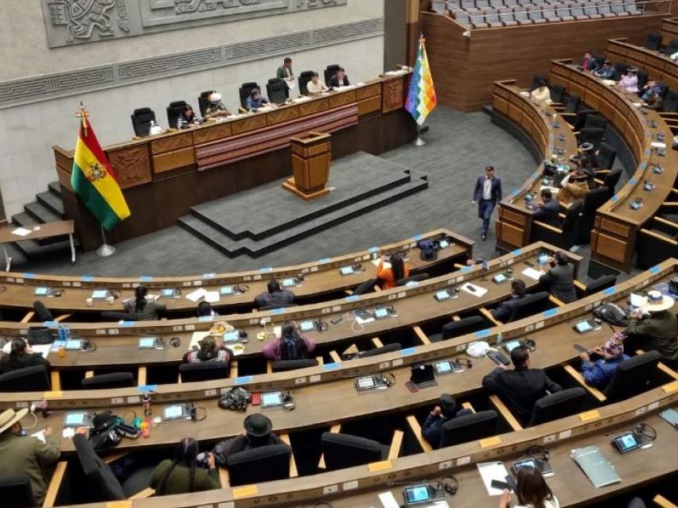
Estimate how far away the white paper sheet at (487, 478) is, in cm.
417.6
